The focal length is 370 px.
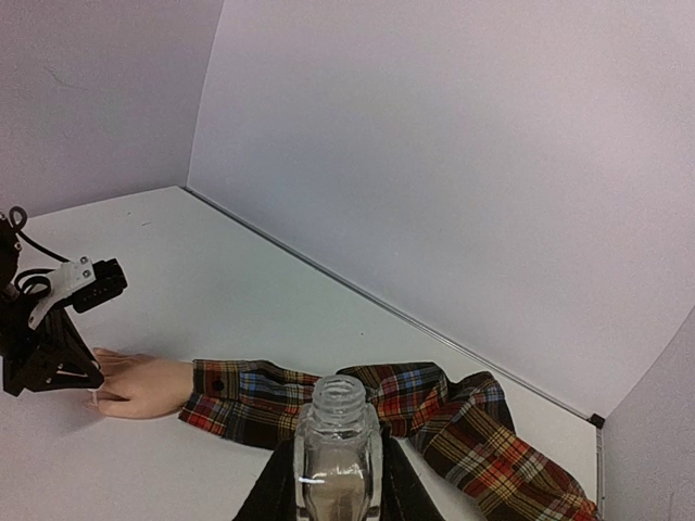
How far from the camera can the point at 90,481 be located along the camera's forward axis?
263 mm

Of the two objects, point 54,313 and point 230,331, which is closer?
point 54,313

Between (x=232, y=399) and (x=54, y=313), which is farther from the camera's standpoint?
(x=232, y=399)

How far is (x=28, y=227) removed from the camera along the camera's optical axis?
0.563m

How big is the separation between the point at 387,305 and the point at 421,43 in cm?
50.3

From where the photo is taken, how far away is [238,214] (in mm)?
902

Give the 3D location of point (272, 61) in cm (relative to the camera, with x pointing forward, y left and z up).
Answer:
(73.7, 15.0, 44.1)

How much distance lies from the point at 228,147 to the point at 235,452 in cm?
72.1

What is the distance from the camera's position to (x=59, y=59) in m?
0.506

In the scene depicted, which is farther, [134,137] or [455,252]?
[134,137]

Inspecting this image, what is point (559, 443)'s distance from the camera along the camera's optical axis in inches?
18.92

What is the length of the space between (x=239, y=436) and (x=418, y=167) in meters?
0.516

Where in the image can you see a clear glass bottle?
[337, 440]

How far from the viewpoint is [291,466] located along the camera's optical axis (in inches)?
2.97

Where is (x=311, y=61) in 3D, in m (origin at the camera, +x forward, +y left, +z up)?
(0.691, 0.059, 0.409)

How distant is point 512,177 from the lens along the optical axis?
56.3cm

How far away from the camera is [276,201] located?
828mm

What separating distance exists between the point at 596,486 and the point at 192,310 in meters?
0.691
